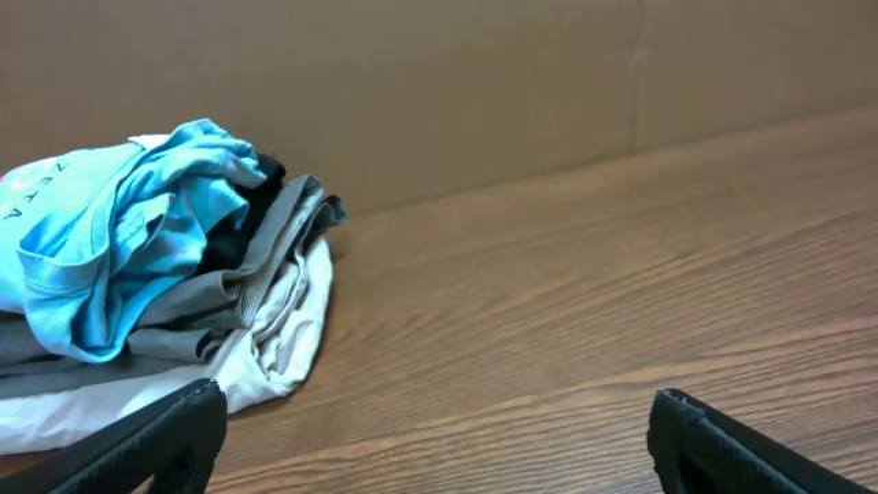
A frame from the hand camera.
### From the jaws, how far left or right is the dark fabric at [229, 239], in cm? No need to be exact.
Left 17cm.

### How far does the hand have to reach forward to get level with the blue shirt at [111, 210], in cm? No need to be exact.
20cm.

### Determine if the blue shirt is positioned left of the end effector. Write 1 for yes and 0 for no.
1

### Advance the TCP 10cm along its approach direction: would it remain short of the dark fabric at [229, 239]? Write 1 for yes and 0 for no.
1

